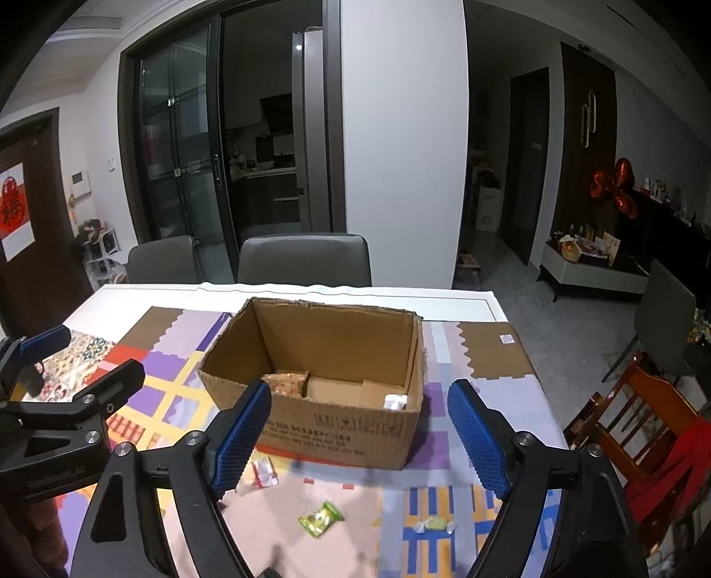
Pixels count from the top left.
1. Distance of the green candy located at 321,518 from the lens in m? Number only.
0.242
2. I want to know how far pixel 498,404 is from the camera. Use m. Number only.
0.379
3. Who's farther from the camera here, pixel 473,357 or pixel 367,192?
pixel 367,192
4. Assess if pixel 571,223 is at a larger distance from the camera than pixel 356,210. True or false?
true
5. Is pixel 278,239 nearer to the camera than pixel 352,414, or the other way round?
pixel 352,414
